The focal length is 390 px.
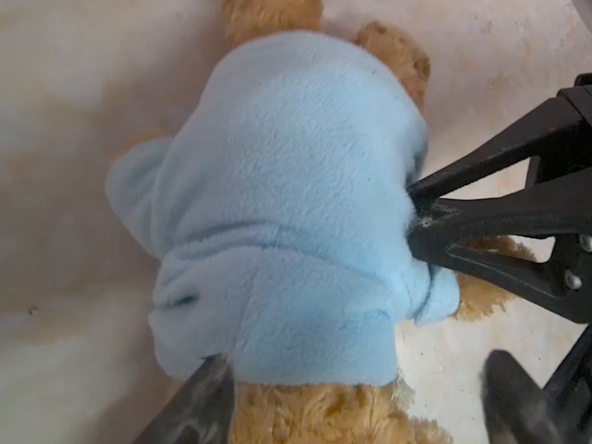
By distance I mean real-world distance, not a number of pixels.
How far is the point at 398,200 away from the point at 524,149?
0.06 m

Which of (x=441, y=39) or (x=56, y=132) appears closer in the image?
(x=56, y=132)

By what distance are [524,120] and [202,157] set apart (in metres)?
0.14

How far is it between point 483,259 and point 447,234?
0.074ft

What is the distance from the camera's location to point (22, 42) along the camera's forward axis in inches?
8.39

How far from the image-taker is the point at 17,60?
0.694 ft

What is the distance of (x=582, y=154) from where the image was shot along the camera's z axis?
0.14 m

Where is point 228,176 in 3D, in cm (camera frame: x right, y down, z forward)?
(-2.3, -1.7, 14.6)

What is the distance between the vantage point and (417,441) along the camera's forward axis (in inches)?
5.93

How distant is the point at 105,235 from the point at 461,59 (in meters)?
0.32

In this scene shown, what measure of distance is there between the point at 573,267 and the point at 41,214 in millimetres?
239

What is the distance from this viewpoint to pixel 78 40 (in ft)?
0.73

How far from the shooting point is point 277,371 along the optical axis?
0.13 m

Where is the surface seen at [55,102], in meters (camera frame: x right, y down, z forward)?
(-0.123, -0.060, 0.216)

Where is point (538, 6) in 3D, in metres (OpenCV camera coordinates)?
(0.293, -0.242, 0.398)

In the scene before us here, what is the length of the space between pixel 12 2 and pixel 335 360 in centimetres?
23.3

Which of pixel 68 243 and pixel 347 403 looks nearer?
pixel 347 403

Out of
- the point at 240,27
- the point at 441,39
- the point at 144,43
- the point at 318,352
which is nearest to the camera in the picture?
the point at 318,352

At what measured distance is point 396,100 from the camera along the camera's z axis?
16.4cm

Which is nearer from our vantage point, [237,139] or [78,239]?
[237,139]

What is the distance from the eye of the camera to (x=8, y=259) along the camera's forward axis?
0.673 feet

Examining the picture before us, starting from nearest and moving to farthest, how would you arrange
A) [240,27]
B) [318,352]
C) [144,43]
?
[318,352], [240,27], [144,43]

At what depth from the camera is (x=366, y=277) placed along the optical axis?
0.14 m
